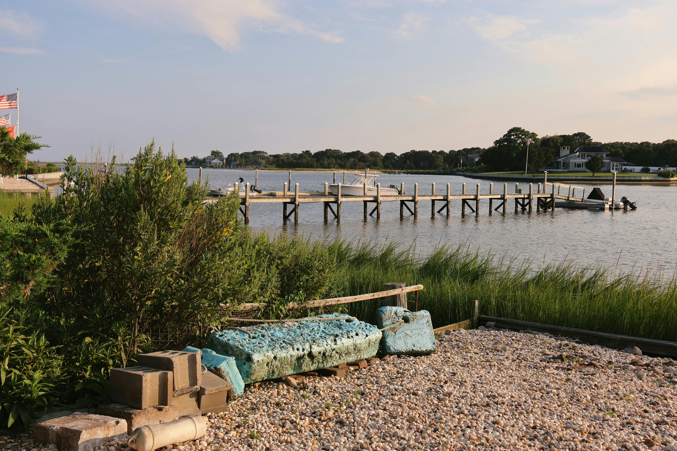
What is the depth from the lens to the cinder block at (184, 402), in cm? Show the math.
Edge pixels: (171, 404), (197, 400)
Real size parallel to the image plane ~ 19.9 cm
Size in the image = sqrt((197 - 171)**2 + (404 - 400)**2) = 26 px
Focal length ~ 510 px
Depth = focal length * real size / size in the image = 510 * 19.9 / 26 = 390.3 cm
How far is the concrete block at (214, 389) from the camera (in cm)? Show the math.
Edge pixels: (207, 370), (206, 413)
Real size parallel to the image plane ~ 33.6 cm
Size in the image = sqrt((207 - 206)**2 + (413 - 370)**2) = 43 px
Depth = focal length * real size / size in the image = 510 * 33.6 / 43 = 398.5 cm
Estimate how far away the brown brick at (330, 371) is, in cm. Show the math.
Edge pixels: (317, 371), (346, 372)
Real size parallel to the image plane ~ 29.2 cm
Size in the image = sqrt((346 - 317)**2 + (372 - 371)**2) = 29 px
Depth = focal length * real size / size in the image = 510 * 29.2 / 29 = 513.5 cm
